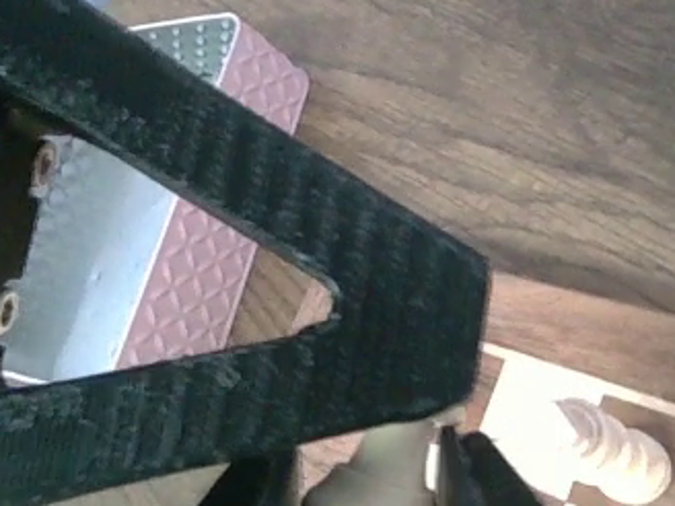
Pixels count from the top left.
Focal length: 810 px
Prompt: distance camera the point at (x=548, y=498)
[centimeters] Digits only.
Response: 22

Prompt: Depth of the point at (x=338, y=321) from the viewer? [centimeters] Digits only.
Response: 7

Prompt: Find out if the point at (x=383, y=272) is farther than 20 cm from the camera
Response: nope

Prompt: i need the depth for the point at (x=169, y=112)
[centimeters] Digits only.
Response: 7

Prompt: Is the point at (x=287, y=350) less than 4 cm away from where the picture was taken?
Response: nope

